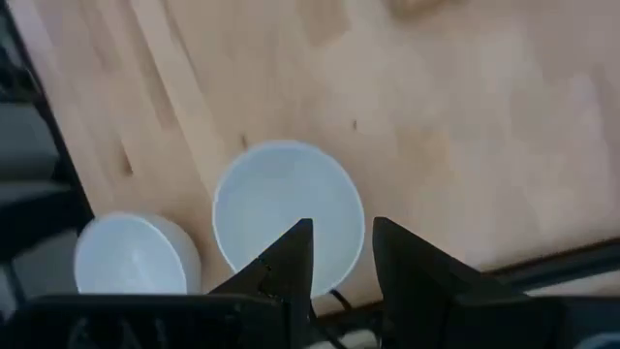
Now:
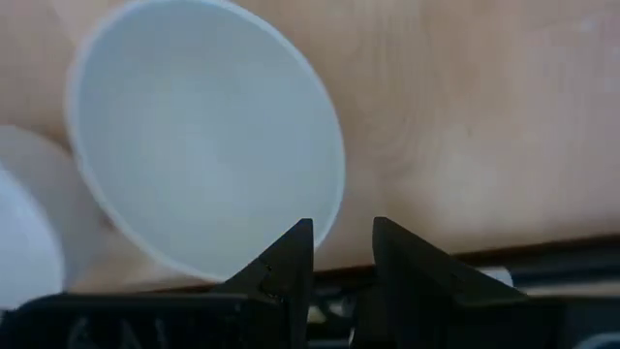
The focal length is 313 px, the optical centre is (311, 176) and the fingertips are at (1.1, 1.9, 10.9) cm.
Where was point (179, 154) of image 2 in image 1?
[264, 227]
